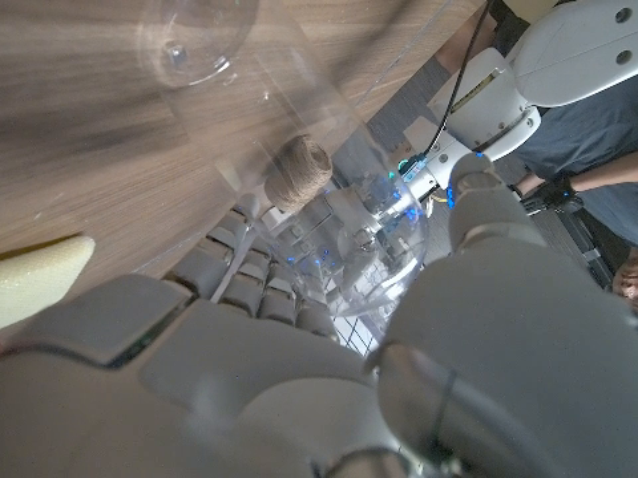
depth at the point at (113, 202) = 0.215 m.
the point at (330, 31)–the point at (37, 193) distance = 0.218 m.
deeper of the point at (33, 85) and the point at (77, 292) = The point at (77, 292).
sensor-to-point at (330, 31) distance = 0.235 m.
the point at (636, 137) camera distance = 1.081 m.
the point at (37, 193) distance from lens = 0.154 m.
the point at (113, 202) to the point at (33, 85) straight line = 0.119 m.
